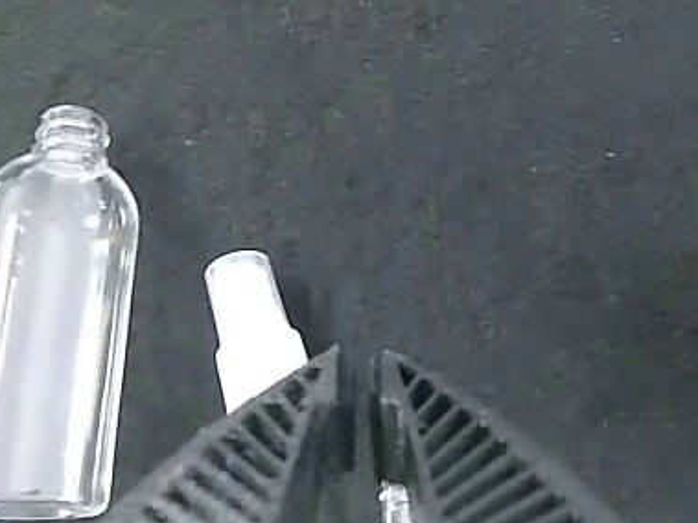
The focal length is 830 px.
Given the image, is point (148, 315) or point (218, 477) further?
point (148, 315)

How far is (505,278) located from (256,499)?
0.422 ft

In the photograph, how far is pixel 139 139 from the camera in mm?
270

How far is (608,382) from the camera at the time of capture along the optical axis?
0.201 metres

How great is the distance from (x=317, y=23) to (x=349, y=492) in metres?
0.146

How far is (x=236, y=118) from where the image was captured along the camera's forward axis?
0.262m

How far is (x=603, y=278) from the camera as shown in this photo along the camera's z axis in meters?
0.210

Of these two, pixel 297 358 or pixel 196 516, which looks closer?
pixel 196 516

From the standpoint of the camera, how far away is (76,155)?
9.60 inches

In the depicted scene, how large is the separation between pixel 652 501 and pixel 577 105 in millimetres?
108

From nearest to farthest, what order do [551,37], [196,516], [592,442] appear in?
1. [196,516]
2. [592,442]
3. [551,37]

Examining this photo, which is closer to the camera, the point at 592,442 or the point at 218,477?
the point at 218,477

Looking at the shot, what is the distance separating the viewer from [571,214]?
0.718 feet

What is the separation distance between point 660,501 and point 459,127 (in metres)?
0.114

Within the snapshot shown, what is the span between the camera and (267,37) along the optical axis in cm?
27.0

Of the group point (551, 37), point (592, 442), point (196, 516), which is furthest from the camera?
point (551, 37)

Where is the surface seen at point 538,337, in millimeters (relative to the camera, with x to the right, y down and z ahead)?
(48, 20, 210)

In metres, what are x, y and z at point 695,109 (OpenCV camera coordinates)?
(0.093, -0.041, 0.220)

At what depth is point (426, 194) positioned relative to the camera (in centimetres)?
23.4

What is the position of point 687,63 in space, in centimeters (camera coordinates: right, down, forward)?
(9.3, -5.5, 22.5)

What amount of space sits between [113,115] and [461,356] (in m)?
0.142

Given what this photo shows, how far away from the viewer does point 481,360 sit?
0.696 ft

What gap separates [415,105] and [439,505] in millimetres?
163
